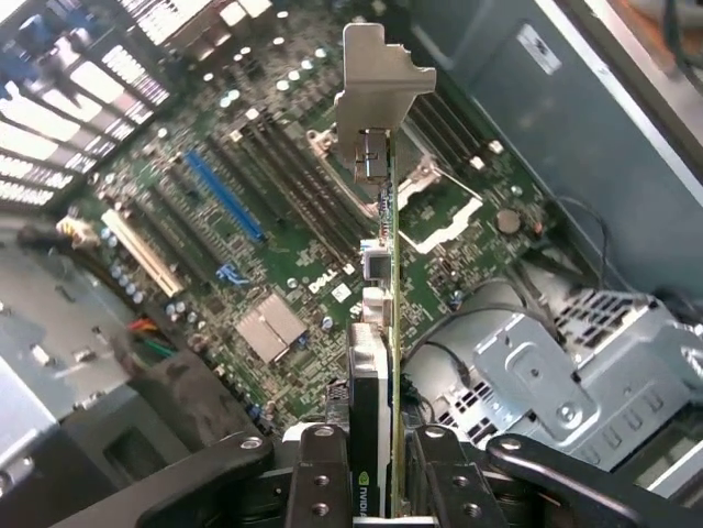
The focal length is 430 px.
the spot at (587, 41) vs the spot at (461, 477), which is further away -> That would be the spot at (587, 41).
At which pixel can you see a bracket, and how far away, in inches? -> (379, 88), 5 inches
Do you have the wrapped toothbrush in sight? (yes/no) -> No
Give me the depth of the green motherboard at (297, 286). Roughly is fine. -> Maybe 14 inches.
